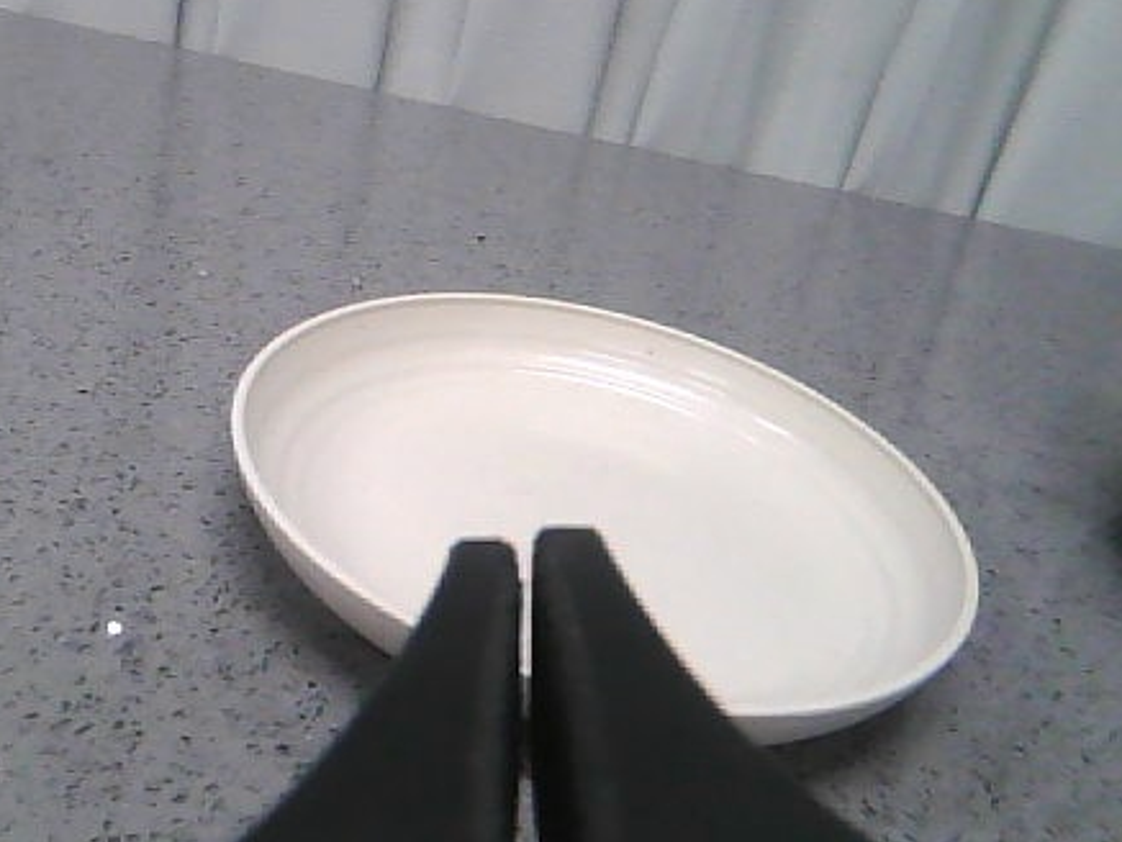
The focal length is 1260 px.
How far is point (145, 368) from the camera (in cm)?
39.3
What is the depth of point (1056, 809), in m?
0.292
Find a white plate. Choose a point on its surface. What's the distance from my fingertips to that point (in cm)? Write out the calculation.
Where the fingertips would meet: pixel (517, 614), depth ≈ 12.0 cm
White plate: pixel (599, 481), depth ≈ 36.7 cm
Forward = object depth - fingertip depth = 36.7 - 12.0 = 24.7 cm
Right of the fingertips ≈ 2.4 cm
Down from the fingertips ≈ 2.3 cm
Total distance = √(forward² + right² + down²) = √(24.7² + 2.4² + 2.3²) = 24.9 cm
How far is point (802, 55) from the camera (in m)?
0.756
